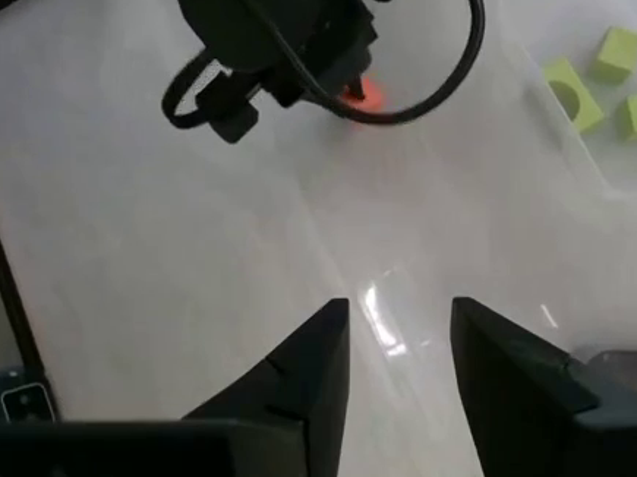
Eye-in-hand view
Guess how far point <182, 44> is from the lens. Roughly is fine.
Roughly 505 mm.
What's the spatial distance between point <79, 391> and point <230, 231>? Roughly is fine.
Roughly 223 mm.
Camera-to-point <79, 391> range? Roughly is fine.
Roughly 497 mm.
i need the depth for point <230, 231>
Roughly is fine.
Roughly 469 mm.
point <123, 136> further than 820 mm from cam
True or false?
False.
